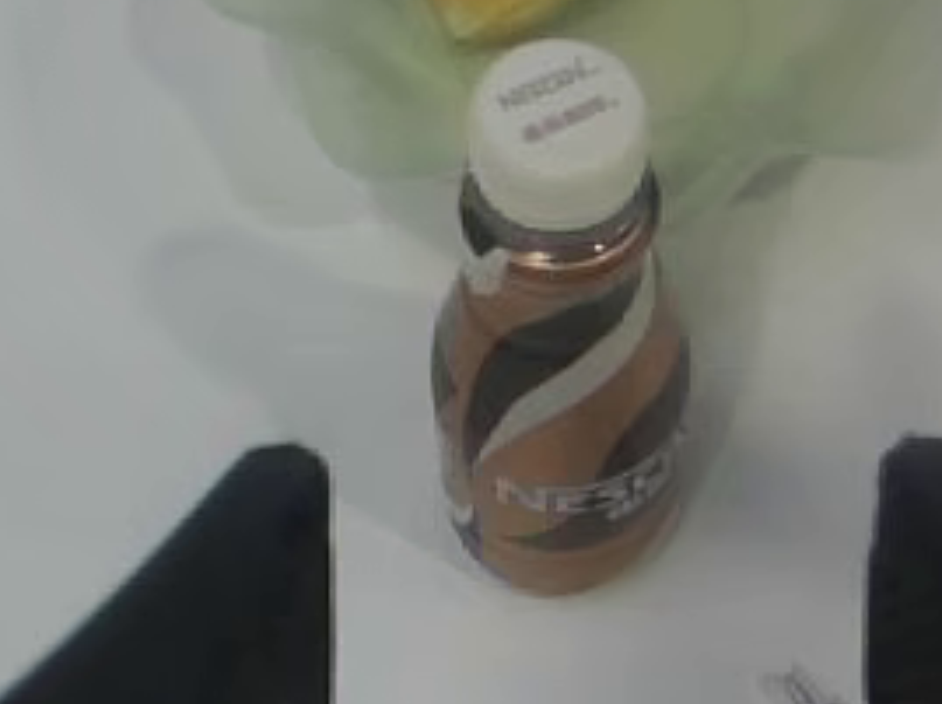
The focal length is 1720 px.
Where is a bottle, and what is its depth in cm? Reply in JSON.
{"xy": [562, 359], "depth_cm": 33.3}
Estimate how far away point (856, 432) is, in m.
0.44
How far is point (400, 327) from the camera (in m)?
0.46
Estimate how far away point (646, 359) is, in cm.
34.4
